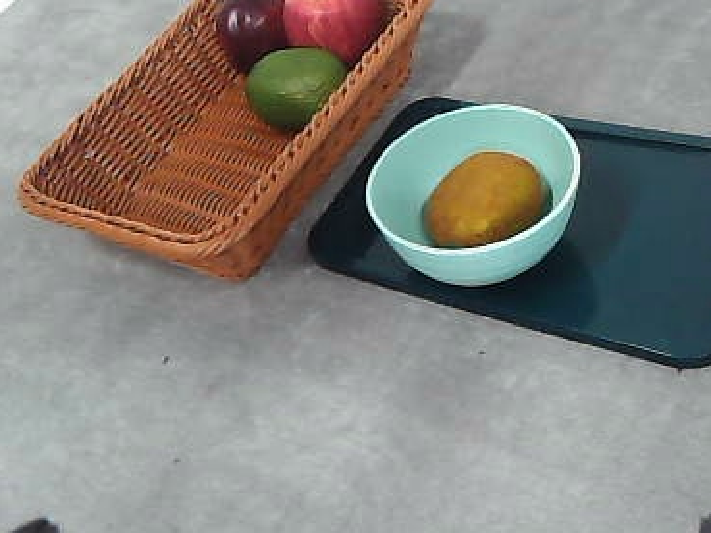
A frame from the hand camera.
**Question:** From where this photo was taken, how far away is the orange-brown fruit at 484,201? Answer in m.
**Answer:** approximately 0.485 meters

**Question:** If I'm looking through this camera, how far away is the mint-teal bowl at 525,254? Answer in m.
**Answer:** approximately 0.448 meters

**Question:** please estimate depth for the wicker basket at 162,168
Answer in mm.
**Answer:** approximately 656 millimeters

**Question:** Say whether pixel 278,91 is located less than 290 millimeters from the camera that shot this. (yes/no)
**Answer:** no

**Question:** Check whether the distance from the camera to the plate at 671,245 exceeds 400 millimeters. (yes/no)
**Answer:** yes

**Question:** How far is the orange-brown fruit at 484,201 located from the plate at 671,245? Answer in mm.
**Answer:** approximately 108 millimeters

